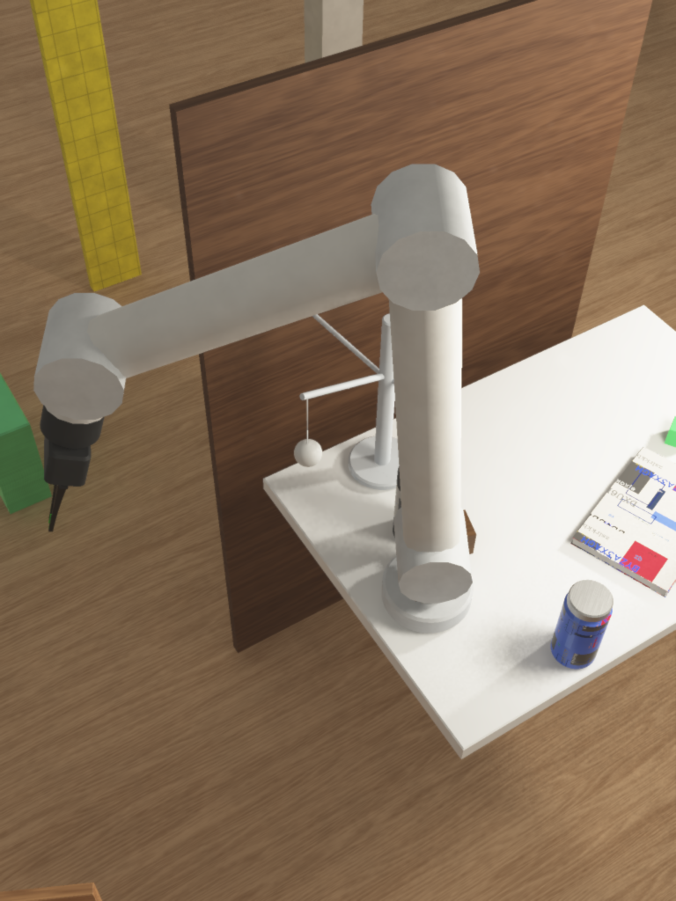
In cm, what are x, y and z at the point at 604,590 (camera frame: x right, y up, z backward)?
(34.6, -18.2, -139.6)

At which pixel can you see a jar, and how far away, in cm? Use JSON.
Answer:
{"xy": [582, 624], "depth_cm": 138.5}

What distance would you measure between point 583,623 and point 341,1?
1.666m

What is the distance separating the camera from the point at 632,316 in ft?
6.385

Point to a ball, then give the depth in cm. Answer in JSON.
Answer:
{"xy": [308, 452], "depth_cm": 150.1}

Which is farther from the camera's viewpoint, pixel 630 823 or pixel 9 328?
pixel 9 328

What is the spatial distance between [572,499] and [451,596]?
0.323 metres

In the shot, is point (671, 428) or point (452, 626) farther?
point (671, 428)

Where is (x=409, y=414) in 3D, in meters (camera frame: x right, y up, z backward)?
(0.081, 0.040, -1.212)

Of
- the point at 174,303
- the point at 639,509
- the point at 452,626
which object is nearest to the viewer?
the point at 174,303

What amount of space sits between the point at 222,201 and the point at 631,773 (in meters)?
1.431

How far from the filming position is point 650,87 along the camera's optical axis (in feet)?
12.784

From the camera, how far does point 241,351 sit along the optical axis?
170.7 centimetres

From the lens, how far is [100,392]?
1193 millimetres

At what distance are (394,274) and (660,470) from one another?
32.43 inches

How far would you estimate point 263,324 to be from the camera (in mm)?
1117

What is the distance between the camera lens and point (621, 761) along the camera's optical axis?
2.194m

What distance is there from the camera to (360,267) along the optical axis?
1.052m

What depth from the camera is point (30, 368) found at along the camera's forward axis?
2917 mm
